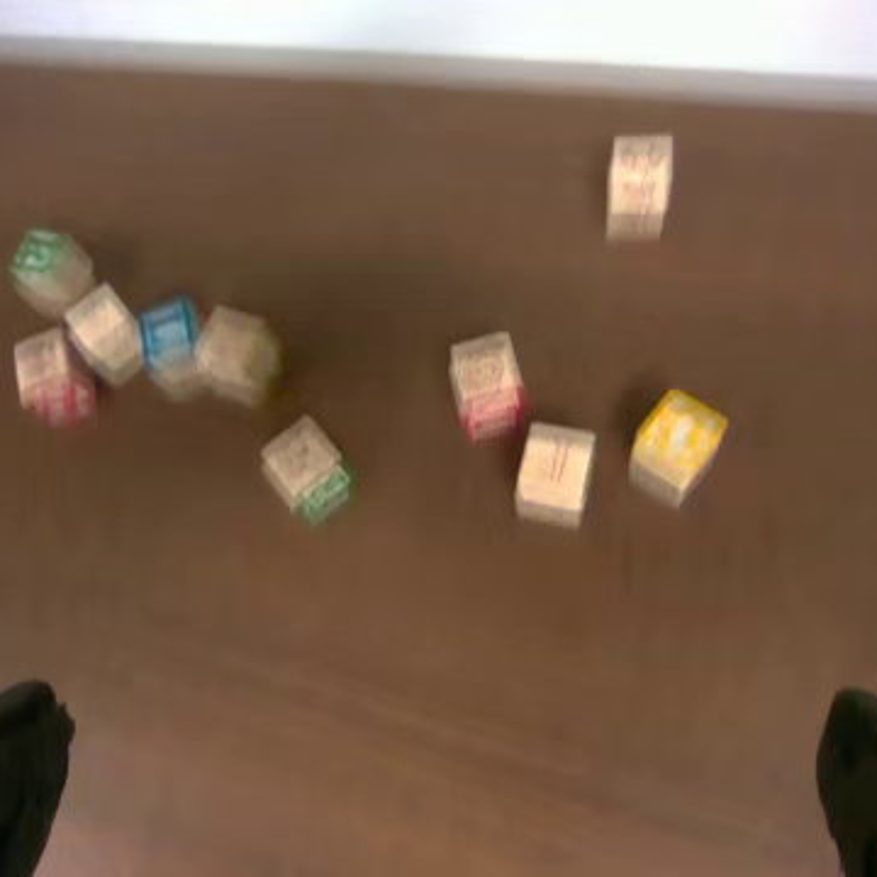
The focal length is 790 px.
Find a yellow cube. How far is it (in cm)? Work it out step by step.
Position in the image: (678, 444)
Endpoints: (646, 493), (701, 401)
Apparent span = sqrt((701 - 646)^2 + (493 - 401)^2) = 107 px
Real span ≈ 5.1 cm
Depth = focal length * real span / apparent span = 790 * 5.1 / 107 = 37.7 cm
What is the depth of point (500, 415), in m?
0.396
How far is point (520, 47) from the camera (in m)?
0.488
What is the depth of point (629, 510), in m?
0.378
